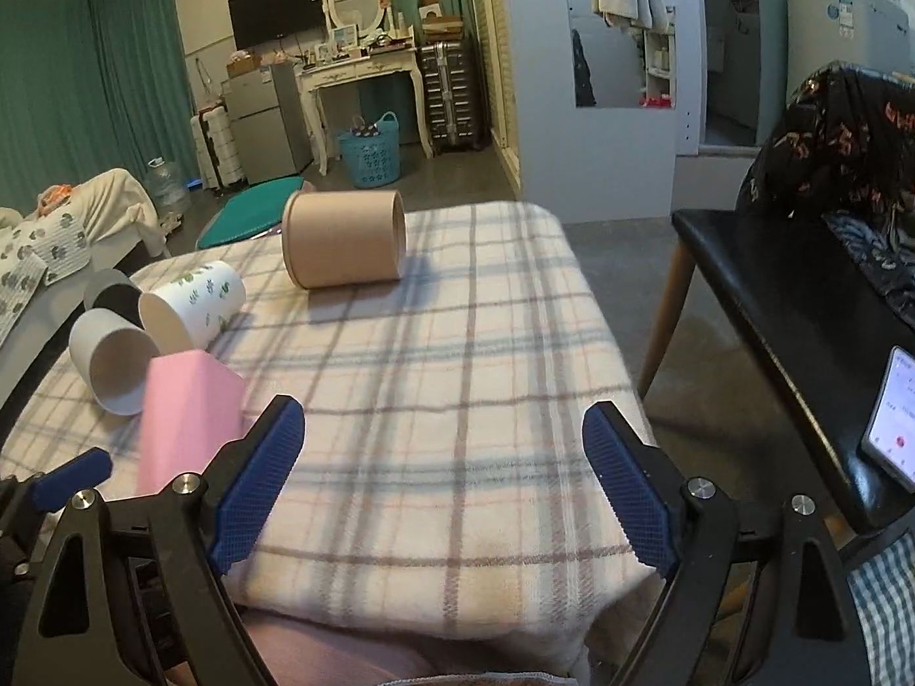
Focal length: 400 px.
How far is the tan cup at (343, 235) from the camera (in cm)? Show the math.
True span ≈ 7.5 cm
Edges: (343, 192), (344, 284)
Apparent span = √((344 − 343)² + (284 − 192)²) = 92 px
Distance = focal length × true span / apparent span = 400 × 7.5 / 92 = 32.6 cm
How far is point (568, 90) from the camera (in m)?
1.177
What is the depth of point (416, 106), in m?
2.248
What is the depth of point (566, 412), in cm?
20.8
